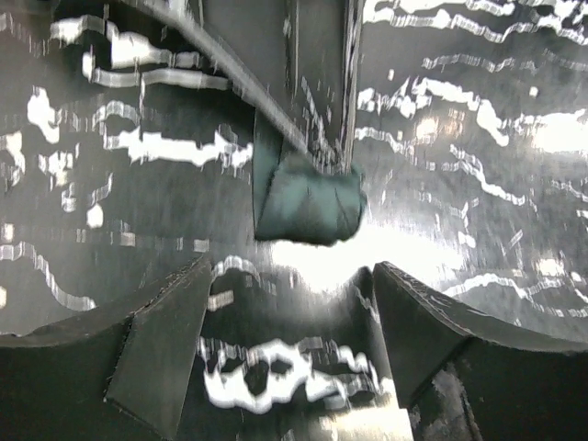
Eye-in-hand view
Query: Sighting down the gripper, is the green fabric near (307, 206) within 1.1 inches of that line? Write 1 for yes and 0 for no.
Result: 1
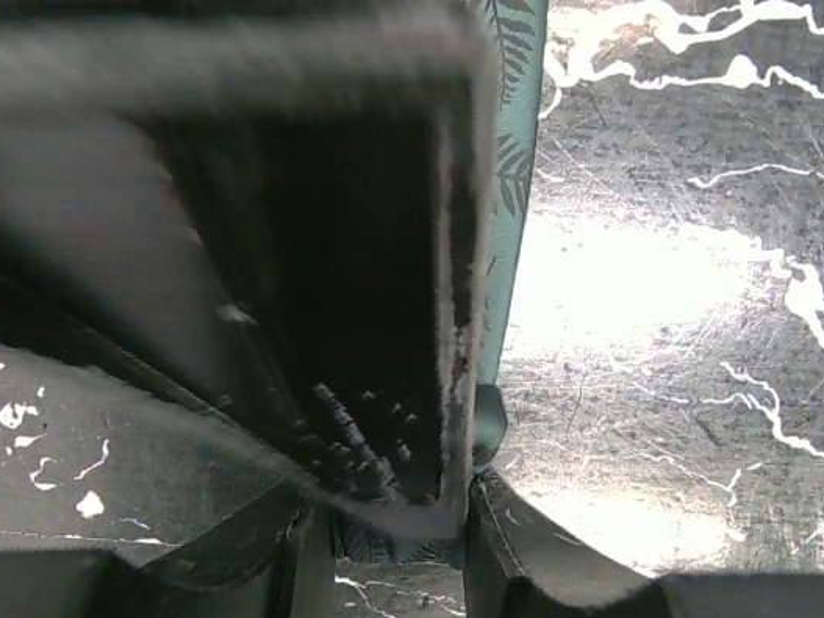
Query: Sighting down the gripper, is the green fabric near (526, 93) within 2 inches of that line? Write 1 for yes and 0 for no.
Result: 0
